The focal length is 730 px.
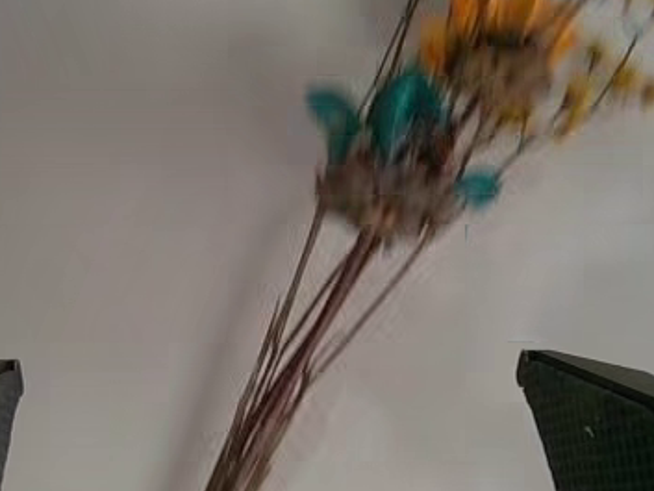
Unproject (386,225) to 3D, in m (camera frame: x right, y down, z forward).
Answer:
(0.012, -0.004, 0.158)

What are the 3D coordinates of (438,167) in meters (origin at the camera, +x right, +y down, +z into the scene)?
(0.022, -0.016, 0.157)

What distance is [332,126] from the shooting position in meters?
0.162

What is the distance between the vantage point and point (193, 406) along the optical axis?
18.2cm

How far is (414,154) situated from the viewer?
0.509 ft

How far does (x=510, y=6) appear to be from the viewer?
0.531 ft

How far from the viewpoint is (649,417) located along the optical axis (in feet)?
0.256

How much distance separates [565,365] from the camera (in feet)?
0.316

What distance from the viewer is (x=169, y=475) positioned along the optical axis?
181mm

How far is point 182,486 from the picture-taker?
0.182 metres

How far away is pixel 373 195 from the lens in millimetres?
156

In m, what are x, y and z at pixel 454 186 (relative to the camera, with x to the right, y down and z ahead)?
(0.026, -0.012, 0.160)
